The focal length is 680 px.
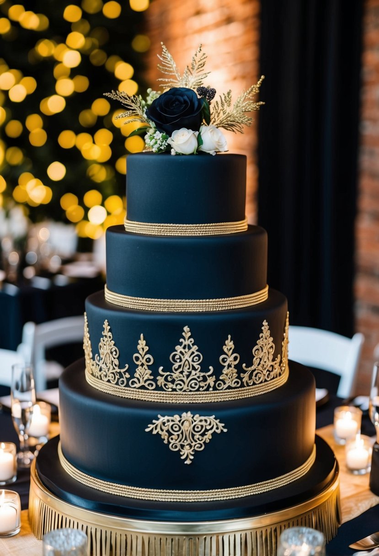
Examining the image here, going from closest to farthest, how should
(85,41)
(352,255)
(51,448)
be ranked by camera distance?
(51,448), (352,255), (85,41)

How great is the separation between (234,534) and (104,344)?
1.93ft

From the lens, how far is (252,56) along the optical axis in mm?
5113

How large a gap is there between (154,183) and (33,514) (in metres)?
0.94

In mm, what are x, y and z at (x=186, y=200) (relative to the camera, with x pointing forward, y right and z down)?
(1791, -7, -205)

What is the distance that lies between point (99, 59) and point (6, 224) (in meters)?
2.22

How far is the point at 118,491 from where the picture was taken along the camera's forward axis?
174 centimetres

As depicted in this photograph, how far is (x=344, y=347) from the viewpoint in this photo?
3.21 m

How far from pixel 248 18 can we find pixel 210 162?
3.71m

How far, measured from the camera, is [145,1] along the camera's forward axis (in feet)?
22.1

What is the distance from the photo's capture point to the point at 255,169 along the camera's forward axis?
17.1 ft

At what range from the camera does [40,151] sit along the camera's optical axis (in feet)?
21.5

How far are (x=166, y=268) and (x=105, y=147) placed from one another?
206 inches

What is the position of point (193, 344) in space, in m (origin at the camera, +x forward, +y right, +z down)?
(1.74, 0.01, 0.17)

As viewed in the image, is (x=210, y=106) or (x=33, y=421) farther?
(x=33, y=421)

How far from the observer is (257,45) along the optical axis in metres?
4.99

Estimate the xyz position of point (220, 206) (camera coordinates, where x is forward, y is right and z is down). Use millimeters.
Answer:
(1825, 82, -191)

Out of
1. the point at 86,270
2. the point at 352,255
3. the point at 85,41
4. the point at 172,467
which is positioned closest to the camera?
the point at 172,467

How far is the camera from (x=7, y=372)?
118 inches

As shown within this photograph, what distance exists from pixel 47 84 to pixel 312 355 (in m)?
4.40

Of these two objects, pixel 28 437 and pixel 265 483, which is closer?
pixel 265 483

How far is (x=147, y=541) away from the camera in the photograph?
1.63 meters
